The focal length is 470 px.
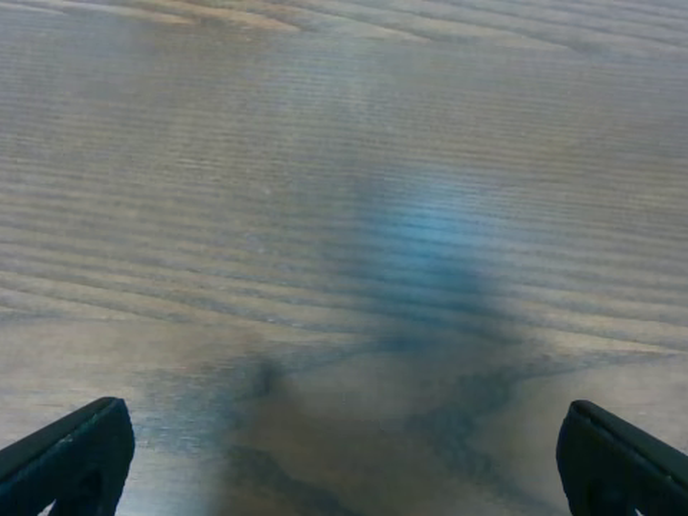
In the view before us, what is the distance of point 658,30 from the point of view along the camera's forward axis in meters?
0.287

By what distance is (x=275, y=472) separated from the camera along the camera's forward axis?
0.162 metres

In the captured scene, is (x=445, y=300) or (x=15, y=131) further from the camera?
(x=15, y=131)

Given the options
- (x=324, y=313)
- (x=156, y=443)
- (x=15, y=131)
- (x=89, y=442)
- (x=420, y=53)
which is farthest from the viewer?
(x=420, y=53)

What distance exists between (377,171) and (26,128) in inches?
6.80

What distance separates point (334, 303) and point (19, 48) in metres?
0.225

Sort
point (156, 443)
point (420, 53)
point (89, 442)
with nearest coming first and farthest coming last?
point (89, 442), point (156, 443), point (420, 53)

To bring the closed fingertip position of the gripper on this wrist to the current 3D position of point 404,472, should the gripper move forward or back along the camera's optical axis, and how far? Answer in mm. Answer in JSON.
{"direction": "forward", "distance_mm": 70}

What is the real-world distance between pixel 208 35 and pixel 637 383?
0.273 m

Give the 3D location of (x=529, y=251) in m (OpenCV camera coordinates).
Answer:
(0.083, -0.003, 0.209)

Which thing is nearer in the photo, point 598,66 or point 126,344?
point 126,344

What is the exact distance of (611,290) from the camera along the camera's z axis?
202 mm

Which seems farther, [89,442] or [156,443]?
[156,443]

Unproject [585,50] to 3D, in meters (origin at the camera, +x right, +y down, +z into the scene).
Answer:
(0.143, -0.122, 0.274)

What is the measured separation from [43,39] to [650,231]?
1.081ft

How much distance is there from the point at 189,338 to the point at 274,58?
0.531ft

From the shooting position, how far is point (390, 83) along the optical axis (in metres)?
0.252

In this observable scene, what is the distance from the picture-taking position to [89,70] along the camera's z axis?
24.4cm

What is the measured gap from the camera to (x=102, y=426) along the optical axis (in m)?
0.085

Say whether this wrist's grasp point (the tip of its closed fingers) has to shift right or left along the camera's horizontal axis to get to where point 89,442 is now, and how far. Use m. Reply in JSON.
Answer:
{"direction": "left", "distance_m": 0.043}

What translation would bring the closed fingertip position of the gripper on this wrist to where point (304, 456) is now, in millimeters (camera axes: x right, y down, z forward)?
(-13, 37, 70)

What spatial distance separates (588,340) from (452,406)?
6.5cm

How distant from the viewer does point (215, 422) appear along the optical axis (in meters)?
0.169

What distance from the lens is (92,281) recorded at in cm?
19.1

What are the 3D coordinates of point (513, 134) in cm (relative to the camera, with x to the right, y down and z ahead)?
(8.8, -6.4, 24.0)

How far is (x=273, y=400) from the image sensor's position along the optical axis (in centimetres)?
17.3

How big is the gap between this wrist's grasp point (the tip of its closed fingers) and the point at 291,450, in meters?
0.081
